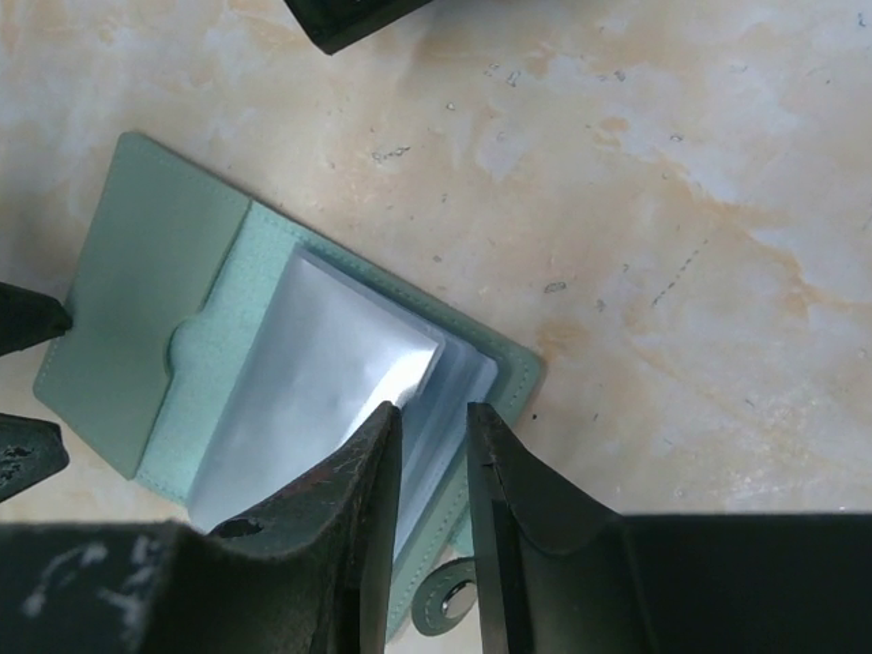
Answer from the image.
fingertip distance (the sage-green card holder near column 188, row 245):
10.6 centimetres
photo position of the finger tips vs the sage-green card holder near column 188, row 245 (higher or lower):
lower
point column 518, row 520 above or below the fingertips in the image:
below
